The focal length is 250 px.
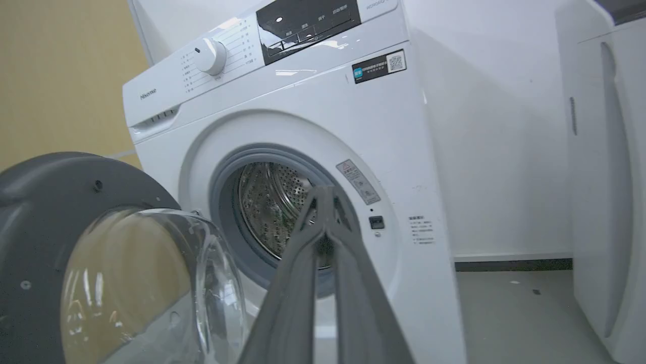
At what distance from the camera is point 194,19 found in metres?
0.897

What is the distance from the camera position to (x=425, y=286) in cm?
38.8

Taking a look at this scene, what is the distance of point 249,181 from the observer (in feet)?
1.906

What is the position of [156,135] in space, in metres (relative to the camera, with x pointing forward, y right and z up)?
(0.522, -0.350, 0.092)

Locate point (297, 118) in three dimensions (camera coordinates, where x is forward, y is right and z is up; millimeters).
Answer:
(389, -38, 94)

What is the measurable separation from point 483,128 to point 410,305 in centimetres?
58.5

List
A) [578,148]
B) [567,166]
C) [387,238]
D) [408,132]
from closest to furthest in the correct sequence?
[408,132], [387,238], [578,148], [567,166]

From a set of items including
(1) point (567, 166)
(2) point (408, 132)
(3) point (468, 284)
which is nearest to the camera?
(2) point (408, 132)

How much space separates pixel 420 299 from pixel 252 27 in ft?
1.648

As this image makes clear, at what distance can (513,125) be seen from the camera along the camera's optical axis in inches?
27.54

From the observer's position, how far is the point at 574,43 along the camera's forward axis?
1.418 feet

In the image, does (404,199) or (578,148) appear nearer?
(404,199)

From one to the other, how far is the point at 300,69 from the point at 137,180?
0.990 ft

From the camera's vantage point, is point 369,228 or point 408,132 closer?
point 408,132

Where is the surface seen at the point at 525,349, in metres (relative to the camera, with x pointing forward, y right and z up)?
(0.587, 0.507, -0.424)

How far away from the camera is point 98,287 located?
24.3 centimetres

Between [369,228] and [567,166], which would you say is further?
[567,166]

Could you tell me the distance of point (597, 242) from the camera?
486mm

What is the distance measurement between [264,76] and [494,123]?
0.678 m

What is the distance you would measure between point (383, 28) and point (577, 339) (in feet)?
2.743

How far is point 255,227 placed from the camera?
630 mm

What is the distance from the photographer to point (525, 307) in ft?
2.271

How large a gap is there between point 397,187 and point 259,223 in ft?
1.279
